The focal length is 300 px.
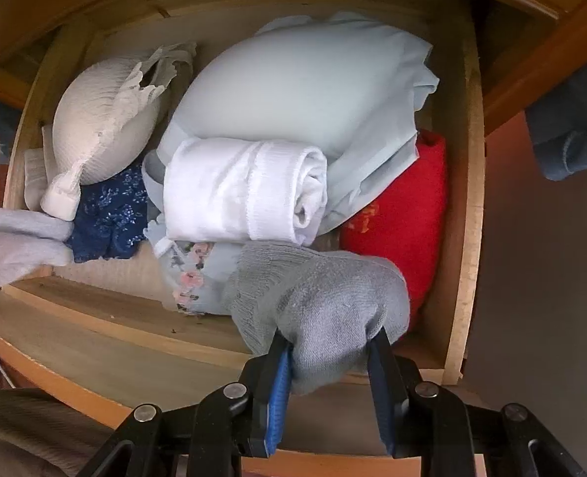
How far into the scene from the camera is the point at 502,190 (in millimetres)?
297

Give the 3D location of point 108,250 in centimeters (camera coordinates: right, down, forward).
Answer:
(-14.9, 0.7, 21.2)

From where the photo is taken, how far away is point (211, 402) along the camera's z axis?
0.242 ft

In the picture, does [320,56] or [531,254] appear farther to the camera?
[531,254]

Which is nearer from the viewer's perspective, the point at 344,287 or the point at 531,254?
the point at 344,287

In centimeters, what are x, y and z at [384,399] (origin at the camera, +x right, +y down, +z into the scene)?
(2.5, 4.7, 7.7)

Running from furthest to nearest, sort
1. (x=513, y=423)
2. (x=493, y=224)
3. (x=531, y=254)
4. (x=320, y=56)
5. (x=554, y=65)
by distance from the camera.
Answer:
(x=493, y=224)
(x=531, y=254)
(x=320, y=56)
(x=554, y=65)
(x=513, y=423)

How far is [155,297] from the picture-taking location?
223mm

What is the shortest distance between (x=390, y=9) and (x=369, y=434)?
30.2cm

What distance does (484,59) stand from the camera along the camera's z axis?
13.6cm

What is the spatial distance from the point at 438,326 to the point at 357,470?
9.5 centimetres

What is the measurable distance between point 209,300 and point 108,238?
101 mm

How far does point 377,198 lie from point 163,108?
6.37 inches

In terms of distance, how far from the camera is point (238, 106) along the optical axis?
155 millimetres

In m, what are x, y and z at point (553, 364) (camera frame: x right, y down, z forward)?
(0.211, 0.103, 0.165)

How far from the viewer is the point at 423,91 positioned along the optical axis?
0.454 feet

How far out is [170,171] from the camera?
15.6cm

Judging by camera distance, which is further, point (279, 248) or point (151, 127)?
point (151, 127)

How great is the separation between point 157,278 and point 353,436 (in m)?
0.188

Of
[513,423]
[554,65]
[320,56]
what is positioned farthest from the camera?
[320,56]

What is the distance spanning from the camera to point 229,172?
0.147 meters

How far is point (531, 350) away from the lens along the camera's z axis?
0.662 ft

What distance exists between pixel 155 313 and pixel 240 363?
0.085 meters
